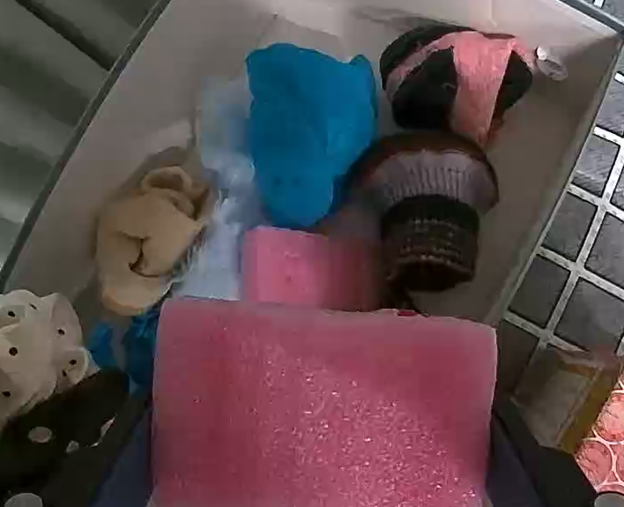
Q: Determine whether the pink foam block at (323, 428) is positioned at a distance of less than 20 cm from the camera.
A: yes
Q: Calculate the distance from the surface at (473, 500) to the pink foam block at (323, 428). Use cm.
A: about 3.3 cm
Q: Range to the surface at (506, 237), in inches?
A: about 10.7 in
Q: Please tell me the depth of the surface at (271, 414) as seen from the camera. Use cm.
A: about 10.0 cm
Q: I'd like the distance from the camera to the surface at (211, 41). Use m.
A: about 0.284 m
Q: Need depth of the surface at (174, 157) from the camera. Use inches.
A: about 12.2 in
